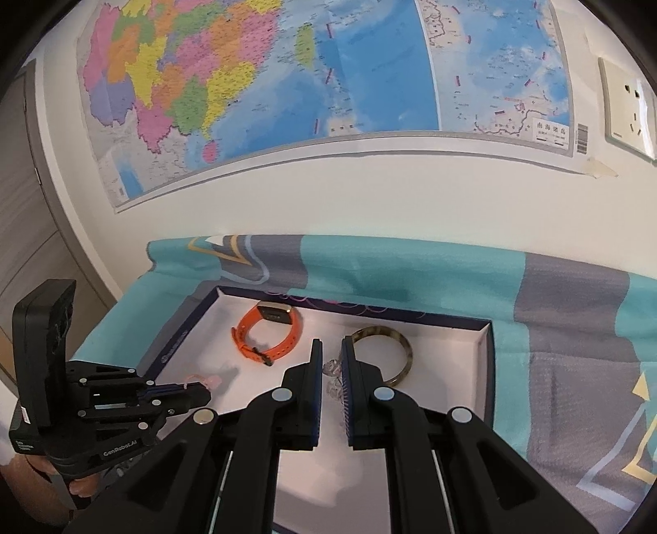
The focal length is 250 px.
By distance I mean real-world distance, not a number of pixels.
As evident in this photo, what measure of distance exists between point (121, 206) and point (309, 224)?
0.569m

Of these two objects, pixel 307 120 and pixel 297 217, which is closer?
pixel 307 120

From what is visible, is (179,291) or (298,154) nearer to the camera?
(298,154)

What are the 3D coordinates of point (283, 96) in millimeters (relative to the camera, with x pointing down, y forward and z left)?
(-189, 199, 47)

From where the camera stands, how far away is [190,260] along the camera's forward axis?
1.360ft

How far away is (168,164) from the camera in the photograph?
31.6cm

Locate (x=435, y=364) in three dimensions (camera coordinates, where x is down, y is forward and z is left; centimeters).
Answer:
(6.6, 18.6, -8.7)

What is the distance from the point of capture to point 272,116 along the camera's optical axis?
219mm

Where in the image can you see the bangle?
(400, 349)

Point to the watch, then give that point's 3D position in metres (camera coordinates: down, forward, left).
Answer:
(267, 333), at (0.051, 0.251, 0.064)

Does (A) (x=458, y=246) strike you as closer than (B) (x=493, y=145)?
No

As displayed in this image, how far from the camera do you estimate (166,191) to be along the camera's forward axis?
0.362 metres

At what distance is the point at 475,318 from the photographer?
17.5 cm

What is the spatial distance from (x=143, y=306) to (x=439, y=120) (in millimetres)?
496

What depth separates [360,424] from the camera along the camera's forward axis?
64 mm

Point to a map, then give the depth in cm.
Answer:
(288, 82), 18.7 cm

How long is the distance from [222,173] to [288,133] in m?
0.121

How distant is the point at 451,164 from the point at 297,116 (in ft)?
0.512

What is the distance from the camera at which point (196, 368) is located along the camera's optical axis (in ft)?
0.761

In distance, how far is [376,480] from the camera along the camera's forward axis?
0.129 meters
